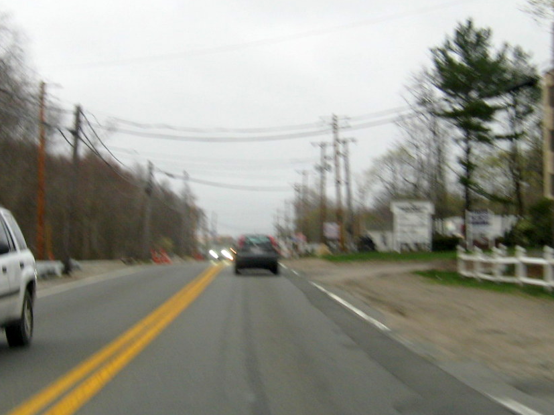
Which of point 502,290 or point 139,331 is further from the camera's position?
point 502,290

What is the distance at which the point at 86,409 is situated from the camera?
7.67 m

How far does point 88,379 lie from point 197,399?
5.14 ft

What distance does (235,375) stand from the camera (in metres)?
9.61

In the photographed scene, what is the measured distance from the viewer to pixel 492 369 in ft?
34.3

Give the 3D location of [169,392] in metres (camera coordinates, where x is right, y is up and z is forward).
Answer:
(-1.06, -1.82, 8.55)

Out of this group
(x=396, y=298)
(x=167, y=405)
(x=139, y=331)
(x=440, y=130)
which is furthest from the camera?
(x=440, y=130)

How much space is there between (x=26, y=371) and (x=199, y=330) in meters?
4.51

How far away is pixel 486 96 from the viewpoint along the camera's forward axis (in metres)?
54.0

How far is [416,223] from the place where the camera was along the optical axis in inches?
2007

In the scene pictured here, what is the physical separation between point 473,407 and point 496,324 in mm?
7414

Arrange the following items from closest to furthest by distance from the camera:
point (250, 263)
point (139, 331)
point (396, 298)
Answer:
point (139, 331), point (396, 298), point (250, 263)

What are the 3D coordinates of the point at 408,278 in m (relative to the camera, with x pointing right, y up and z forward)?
(4.54, -2.45, 30.11)

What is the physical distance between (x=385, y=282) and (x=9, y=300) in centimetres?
1873

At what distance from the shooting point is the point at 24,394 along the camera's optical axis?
27.2 feet

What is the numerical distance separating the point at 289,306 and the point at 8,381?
34.9 ft

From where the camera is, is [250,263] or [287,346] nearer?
[287,346]

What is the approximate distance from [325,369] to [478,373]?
5.81 feet

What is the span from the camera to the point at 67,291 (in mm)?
24669

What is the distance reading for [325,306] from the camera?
63.1 ft

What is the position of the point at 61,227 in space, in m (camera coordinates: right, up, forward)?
(-17.13, -1.57, 68.85)

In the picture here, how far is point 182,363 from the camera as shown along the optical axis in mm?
10461
